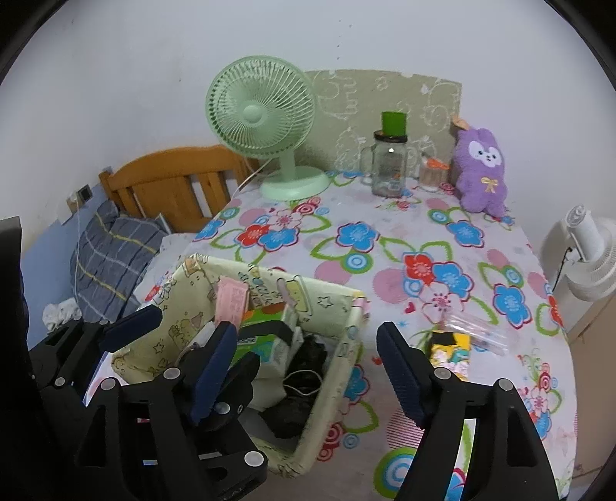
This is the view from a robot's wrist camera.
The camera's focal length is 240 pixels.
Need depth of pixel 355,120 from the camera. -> 51.4 cm.
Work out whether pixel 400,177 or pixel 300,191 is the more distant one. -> Pixel 300,191.
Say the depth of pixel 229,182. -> 73.9 cm.
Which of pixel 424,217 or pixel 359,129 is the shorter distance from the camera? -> Pixel 424,217.
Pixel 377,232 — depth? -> 40.0 cm.
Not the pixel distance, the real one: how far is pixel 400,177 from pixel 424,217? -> 9.9 cm.
